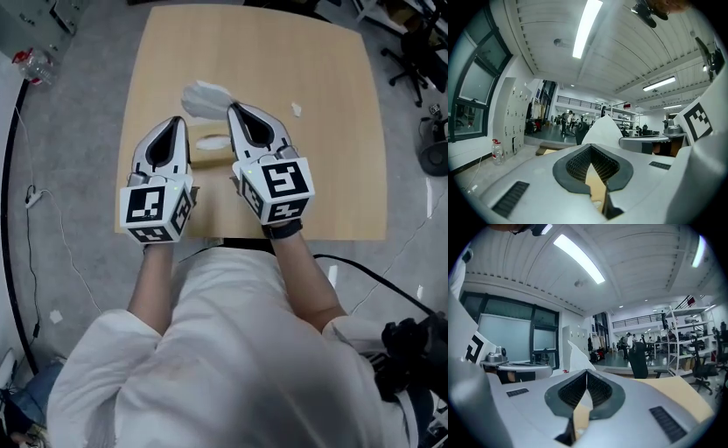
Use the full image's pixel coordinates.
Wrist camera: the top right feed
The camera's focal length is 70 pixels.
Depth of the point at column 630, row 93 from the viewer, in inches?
118.5 in
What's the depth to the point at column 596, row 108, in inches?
208.0 in
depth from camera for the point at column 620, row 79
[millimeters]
2212 mm
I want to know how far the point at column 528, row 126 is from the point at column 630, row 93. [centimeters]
478.4 cm
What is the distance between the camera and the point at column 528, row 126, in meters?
2.067 m
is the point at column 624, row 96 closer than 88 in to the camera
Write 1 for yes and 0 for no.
0
